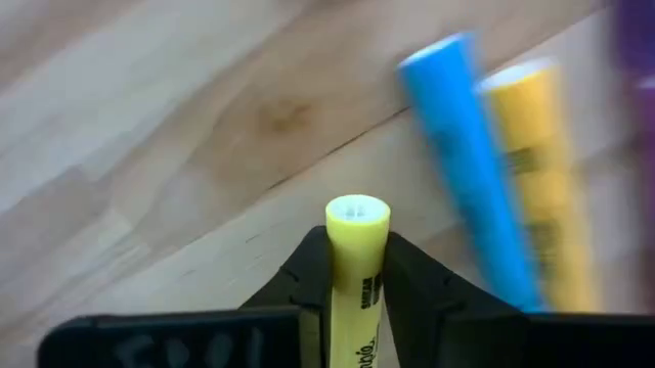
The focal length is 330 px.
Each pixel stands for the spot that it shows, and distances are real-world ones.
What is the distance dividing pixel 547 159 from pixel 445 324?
0.222ft

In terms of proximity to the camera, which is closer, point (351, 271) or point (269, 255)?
point (351, 271)

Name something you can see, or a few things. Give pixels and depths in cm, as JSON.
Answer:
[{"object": "bright yellow marker", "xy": [356, 268], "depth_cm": 9.1}, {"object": "blue marker", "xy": [470, 163], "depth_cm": 9.5}, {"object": "yellow-orange marker", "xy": [537, 175], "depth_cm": 10.0}]

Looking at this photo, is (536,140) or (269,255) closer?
(536,140)

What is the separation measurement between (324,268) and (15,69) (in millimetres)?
107

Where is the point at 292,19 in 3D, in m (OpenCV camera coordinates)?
(-0.011, -0.047, 0.093)

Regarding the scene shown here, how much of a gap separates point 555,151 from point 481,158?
24 millimetres

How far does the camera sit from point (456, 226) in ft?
0.394

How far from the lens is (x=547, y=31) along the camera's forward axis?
0.315 feet

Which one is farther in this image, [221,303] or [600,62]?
[221,303]

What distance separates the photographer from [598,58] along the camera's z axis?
0.099m

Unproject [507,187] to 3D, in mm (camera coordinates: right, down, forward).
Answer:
(55, 0, 102)

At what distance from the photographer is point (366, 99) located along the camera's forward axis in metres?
0.102

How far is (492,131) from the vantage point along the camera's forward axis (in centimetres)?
9.8

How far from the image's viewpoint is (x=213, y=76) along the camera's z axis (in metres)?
0.099

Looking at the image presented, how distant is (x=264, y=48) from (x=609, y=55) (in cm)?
10.3

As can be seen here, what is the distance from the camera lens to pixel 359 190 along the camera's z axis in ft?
0.373

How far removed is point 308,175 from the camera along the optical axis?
0.365ft
